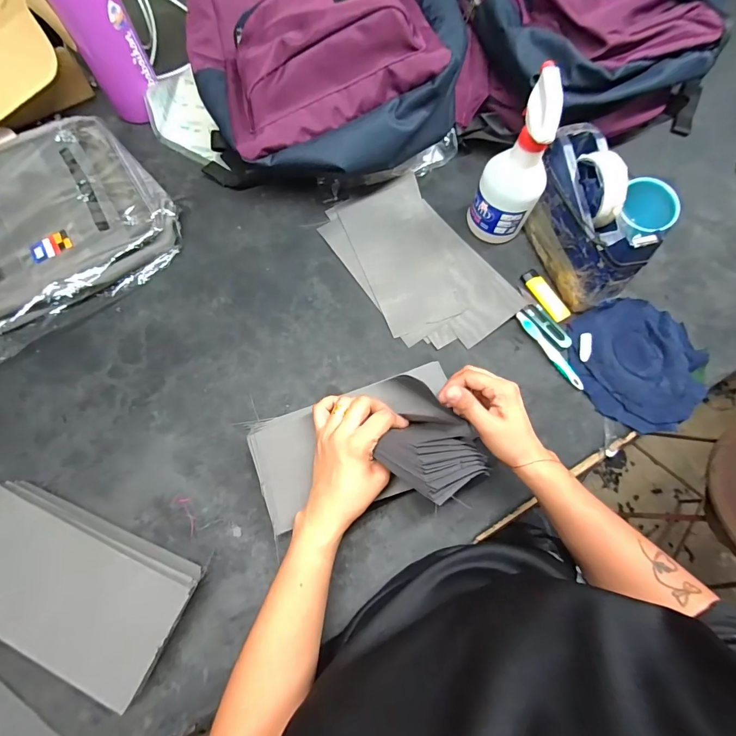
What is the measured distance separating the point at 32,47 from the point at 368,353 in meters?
0.604

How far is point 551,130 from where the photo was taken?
0.391m

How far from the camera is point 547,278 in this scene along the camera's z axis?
1.738 ft

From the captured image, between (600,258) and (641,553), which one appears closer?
(641,553)

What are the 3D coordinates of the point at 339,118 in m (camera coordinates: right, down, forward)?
(-0.035, -0.309, 0.471)

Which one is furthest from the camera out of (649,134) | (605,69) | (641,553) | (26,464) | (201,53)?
(649,134)

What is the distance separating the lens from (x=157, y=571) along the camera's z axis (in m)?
0.363

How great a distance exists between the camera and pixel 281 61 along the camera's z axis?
0.432m

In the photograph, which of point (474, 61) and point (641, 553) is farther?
point (474, 61)

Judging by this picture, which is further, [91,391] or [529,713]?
[91,391]

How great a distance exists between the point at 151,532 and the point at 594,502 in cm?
45.5

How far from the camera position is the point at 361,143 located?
18.52 inches

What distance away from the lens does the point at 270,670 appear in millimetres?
307

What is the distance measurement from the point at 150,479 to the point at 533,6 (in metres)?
0.828

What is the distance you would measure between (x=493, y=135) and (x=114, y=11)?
532 millimetres

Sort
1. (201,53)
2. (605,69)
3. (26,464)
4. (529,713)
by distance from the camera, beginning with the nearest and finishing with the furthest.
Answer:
(529,713) < (26,464) < (605,69) < (201,53)

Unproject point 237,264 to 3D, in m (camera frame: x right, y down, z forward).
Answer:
(-0.179, -0.141, 0.520)

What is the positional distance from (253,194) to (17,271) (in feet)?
1.020

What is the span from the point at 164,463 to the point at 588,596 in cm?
42.2

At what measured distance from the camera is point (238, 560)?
0.403 m

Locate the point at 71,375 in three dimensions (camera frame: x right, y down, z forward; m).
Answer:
(-0.365, 0.010, 0.467)

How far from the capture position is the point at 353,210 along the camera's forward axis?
1.810 feet

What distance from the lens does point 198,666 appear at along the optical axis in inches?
14.71
